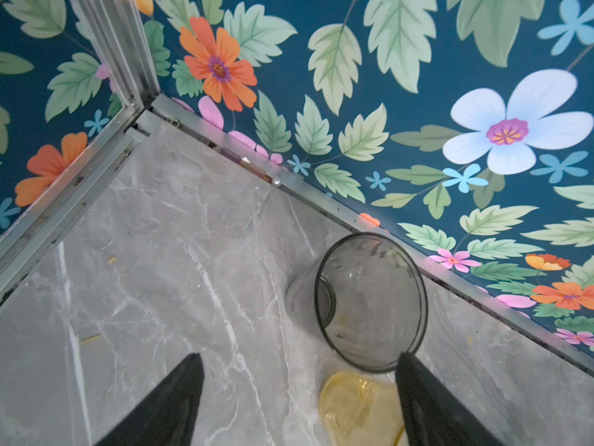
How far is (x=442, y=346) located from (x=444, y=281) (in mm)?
91

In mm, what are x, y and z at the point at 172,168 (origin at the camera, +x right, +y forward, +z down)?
(-144, 294, -58)

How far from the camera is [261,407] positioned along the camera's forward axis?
0.822 feet

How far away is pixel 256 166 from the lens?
13.45 inches

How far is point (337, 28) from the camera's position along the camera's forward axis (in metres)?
0.18

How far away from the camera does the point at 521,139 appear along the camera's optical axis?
0.19 m

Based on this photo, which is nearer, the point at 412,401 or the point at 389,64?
the point at 412,401

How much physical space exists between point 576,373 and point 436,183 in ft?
1.27

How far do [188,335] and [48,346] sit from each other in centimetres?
11.3

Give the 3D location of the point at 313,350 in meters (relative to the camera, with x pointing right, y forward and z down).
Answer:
(0.018, 0.278, 0.134)

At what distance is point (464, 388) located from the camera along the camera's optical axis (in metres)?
0.31

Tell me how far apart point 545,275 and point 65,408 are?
519 mm

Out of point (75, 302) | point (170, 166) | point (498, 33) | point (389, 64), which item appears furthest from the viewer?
point (170, 166)

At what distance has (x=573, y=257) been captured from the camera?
0.26 metres

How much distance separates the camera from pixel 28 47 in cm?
22.1

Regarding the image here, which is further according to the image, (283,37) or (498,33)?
(283,37)

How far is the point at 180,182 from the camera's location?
0.960 ft
